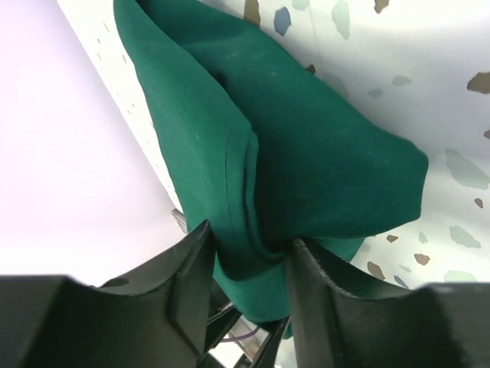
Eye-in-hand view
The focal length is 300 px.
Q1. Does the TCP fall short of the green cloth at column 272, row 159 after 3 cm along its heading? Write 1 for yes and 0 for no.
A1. 0

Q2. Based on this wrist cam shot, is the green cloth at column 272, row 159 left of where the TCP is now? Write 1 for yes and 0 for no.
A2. 0

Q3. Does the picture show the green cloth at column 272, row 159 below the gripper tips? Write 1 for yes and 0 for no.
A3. 0

